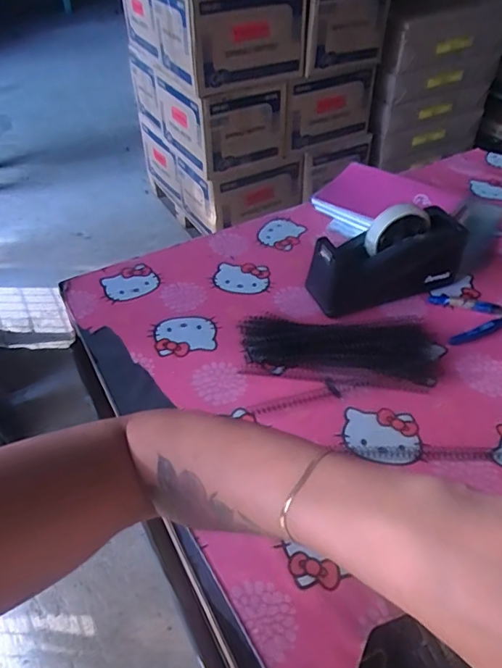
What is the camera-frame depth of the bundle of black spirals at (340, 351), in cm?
62.3
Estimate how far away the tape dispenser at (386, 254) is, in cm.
68.2
